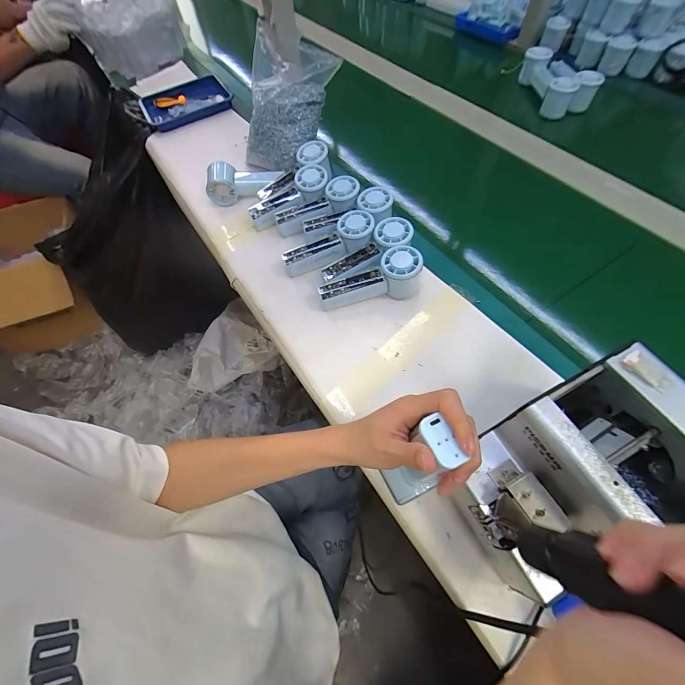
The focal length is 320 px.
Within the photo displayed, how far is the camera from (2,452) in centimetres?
21.1

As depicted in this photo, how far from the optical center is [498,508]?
10.64 inches

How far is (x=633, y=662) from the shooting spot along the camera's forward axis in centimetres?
10.7

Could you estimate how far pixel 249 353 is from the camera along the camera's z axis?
1212 mm

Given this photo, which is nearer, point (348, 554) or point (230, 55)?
point (348, 554)

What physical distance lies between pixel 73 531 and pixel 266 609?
23.4 centimetres

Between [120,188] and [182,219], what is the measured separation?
17.2 cm

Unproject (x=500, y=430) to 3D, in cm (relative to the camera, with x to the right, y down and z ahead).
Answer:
(14.6, 8.1, 29.2)

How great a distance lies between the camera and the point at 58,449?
9.80 inches

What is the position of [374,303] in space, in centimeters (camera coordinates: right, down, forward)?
(4.7, -5.8, 47.3)

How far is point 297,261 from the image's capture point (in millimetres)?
490

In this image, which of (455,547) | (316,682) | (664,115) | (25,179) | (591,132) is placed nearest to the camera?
(455,547)

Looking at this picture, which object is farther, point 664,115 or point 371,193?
point 664,115

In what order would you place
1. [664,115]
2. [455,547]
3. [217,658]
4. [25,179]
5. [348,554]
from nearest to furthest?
[217,658]
[455,547]
[348,554]
[664,115]
[25,179]

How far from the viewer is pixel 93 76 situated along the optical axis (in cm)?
113.3

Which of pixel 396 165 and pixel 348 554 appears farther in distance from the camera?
pixel 396 165

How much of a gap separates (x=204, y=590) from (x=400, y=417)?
0.272m

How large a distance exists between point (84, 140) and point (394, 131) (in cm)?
109.0

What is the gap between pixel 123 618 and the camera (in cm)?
23.0

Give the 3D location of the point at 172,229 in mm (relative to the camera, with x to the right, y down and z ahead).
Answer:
(-444, -295, 825)

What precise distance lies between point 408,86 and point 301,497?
889 mm

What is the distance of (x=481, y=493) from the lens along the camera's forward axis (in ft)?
0.916

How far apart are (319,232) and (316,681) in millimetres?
601
